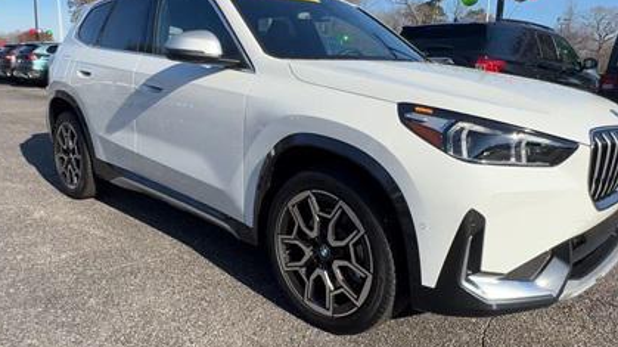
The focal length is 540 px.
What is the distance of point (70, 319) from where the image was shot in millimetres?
2832

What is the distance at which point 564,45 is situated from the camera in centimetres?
886

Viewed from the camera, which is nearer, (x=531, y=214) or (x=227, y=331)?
(x=531, y=214)

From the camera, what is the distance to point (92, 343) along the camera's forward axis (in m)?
2.62

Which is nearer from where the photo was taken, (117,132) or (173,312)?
(173,312)

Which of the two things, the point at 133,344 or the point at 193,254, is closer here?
the point at 133,344

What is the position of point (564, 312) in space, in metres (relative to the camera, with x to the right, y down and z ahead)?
(1.38, 0.75, 2.89)

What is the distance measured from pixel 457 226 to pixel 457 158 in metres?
0.27

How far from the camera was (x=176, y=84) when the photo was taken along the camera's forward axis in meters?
3.35

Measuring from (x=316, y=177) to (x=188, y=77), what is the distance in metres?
1.18

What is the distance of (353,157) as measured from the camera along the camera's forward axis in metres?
2.38

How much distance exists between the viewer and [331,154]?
8.33ft

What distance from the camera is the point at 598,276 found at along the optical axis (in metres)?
2.42

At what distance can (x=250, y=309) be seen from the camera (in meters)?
2.93

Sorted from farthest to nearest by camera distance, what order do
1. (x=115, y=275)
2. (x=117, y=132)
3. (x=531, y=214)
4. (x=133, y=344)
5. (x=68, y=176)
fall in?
(x=68, y=176) → (x=117, y=132) → (x=115, y=275) → (x=133, y=344) → (x=531, y=214)

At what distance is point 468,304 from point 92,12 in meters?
4.02

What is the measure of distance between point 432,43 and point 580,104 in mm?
5288

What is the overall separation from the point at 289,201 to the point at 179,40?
1.02 m

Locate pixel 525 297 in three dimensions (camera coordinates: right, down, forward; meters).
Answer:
(0.88, 0.50, 2.18)

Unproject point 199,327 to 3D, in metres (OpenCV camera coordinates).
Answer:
(-0.54, 0.76, 2.76)

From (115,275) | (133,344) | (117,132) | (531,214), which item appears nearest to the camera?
(531,214)

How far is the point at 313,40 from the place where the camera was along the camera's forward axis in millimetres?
3230

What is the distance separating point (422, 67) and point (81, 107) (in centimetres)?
282
